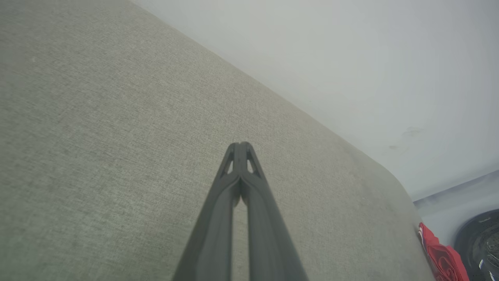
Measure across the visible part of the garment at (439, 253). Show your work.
Physical span ≈ 5.4 cm
Edge pixels: (427, 258), (453, 248)
Span in pixels = √((453 − 427)² + (258 − 248)²) = 28 px
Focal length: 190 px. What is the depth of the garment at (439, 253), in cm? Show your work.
Distance from the camera = focal length × physical span ÷ span in pixels = 190 × 5.4 ÷ 28 = 36.6 cm
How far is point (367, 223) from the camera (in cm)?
32.1
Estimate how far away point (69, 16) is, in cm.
23.6
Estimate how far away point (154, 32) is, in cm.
32.5
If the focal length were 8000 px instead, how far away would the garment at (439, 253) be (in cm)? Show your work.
Distance from the camera = focal length × physical span ÷ span in pixels = 8000 × 5.4 ÷ 28 = 1542.9 cm
